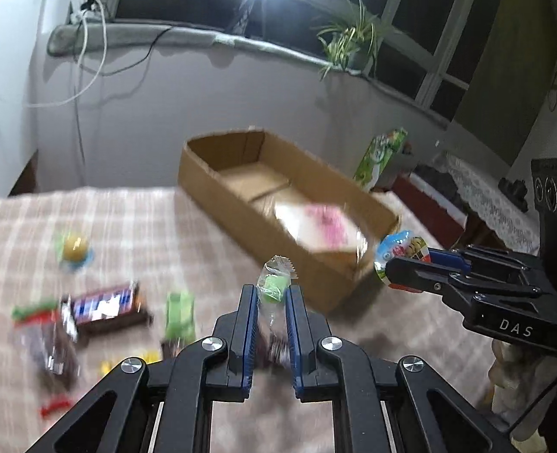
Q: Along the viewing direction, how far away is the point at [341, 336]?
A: 23.6 centimetres.
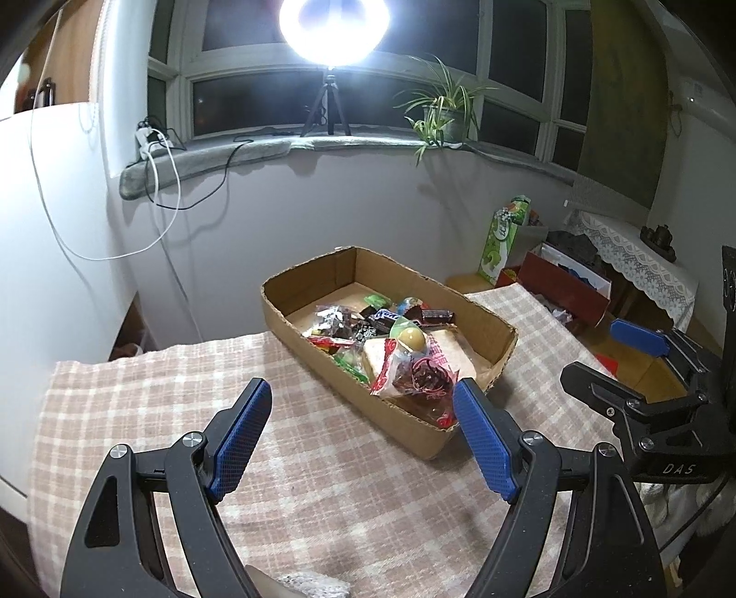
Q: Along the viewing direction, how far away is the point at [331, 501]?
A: 18.7 centimetres.
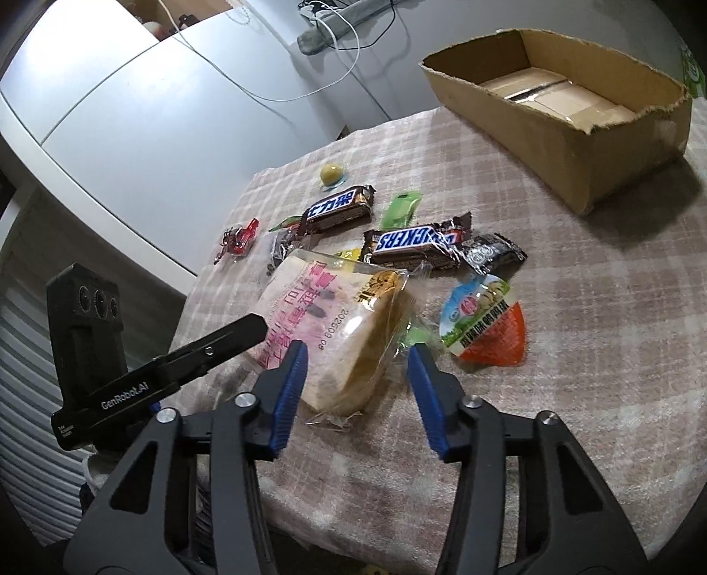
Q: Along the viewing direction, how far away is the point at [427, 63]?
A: 23.4 centimetres.
